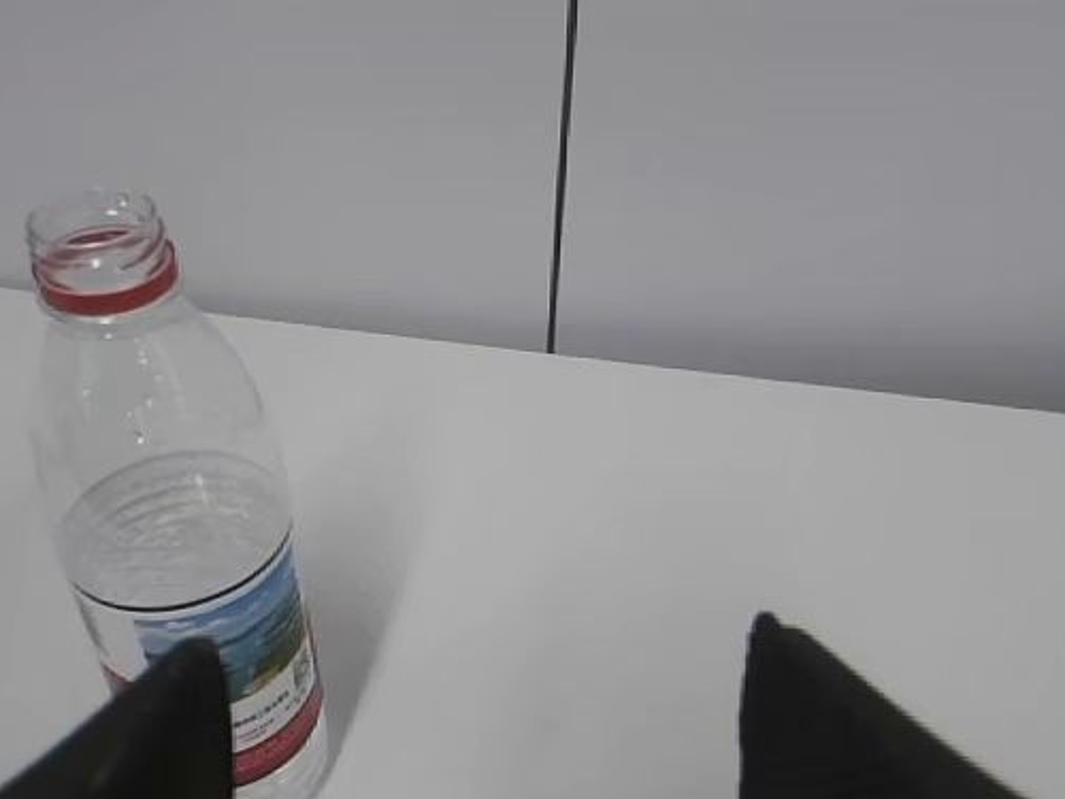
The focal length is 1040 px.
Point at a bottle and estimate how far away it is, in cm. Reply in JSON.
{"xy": [162, 488], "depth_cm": 25.9}
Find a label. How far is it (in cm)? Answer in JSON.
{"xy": [258, 627], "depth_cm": 29.6}
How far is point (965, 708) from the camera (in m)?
0.404
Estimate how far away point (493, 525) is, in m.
0.477
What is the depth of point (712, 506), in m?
0.487
